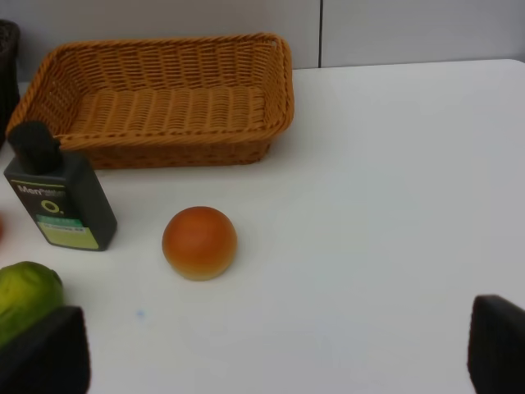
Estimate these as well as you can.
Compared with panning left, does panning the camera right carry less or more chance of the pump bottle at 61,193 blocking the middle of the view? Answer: Less.
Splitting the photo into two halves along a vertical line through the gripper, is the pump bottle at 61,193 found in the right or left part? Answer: Left.
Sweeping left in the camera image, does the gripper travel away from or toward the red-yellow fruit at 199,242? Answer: Toward.
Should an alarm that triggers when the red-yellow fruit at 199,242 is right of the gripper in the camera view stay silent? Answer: Yes.
